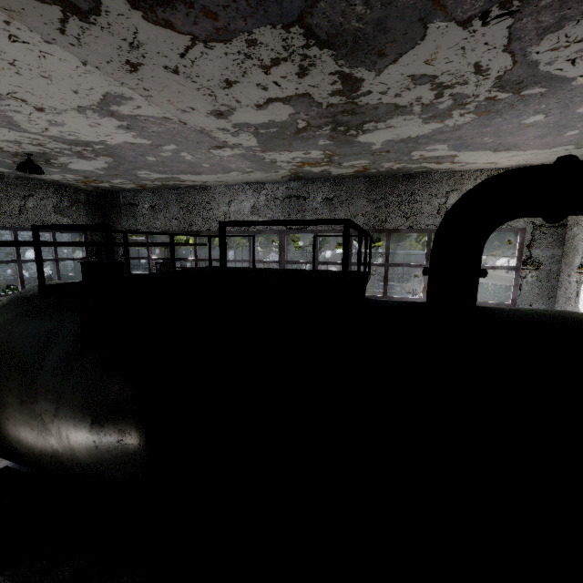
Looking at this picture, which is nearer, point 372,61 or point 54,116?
point 372,61

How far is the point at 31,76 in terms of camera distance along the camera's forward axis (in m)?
4.21

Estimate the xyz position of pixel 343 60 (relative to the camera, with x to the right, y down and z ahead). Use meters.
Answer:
(0.69, -3.02, 3.81)

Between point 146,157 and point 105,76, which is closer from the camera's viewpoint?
point 105,76

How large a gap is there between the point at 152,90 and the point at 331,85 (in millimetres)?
2794

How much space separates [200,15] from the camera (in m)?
3.07

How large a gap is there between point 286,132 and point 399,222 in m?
5.48

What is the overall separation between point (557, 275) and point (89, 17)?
1204 centimetres

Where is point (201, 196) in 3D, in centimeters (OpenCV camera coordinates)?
(-377, -400, 1226)

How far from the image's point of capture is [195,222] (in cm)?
1255

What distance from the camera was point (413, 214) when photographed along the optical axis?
389 inches

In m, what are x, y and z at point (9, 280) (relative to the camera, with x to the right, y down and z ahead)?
(-25.54, -1.03, 26.41)

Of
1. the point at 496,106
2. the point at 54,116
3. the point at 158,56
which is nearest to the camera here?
the point at 158,56

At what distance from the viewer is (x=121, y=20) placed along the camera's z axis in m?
3.15

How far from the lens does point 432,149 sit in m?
7.33

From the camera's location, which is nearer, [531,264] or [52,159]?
[52,159]

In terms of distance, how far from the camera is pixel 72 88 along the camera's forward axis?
4.55 metres

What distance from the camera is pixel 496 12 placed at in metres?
3.01

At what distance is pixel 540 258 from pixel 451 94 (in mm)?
7021

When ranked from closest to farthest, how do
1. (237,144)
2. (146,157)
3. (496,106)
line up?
1. (496,106)
2. (237,144)
3. (146,157)

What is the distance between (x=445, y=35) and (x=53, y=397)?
21.9 feet

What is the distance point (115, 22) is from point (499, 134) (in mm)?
7138

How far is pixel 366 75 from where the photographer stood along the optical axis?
13.6 ft
